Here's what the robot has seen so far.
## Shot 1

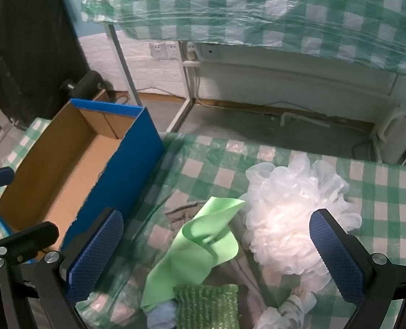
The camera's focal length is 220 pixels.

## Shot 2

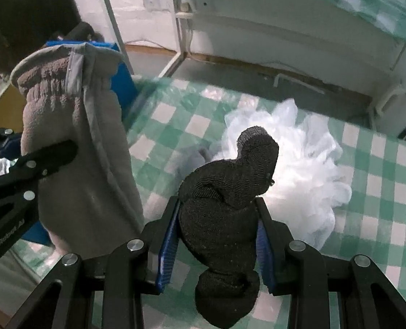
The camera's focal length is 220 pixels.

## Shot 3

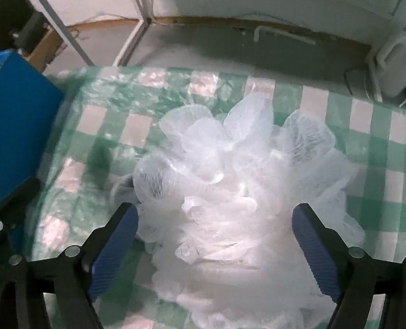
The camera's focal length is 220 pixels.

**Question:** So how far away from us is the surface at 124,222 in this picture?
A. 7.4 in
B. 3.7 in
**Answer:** B. 3.7 in

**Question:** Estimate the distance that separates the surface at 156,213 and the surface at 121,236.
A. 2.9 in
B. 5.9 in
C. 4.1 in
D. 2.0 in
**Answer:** A. 2.9 in

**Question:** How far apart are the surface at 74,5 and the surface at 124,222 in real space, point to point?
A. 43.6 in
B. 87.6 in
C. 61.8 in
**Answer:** A. 43.6 in

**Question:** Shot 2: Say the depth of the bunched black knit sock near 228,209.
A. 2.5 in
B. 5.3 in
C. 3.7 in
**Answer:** C. 3.7 in

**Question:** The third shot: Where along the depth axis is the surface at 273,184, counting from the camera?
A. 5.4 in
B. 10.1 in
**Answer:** A. 5.4 in

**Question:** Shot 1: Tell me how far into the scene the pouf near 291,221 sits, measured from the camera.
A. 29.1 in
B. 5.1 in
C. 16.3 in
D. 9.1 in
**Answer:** D. 9.1 in

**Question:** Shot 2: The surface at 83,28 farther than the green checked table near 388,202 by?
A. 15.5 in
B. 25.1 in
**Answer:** B. 25.1 in

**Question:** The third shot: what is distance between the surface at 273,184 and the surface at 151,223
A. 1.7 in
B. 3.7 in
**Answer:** B. 3.7 in

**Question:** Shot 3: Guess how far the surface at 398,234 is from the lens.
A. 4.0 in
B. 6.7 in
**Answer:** B. 6.7 in

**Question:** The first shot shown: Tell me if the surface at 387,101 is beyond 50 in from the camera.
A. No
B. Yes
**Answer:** A. No

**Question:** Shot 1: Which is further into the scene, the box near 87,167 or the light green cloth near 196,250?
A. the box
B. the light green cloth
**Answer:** A. the box

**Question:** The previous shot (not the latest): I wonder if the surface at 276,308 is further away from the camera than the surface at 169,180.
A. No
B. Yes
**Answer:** A. No

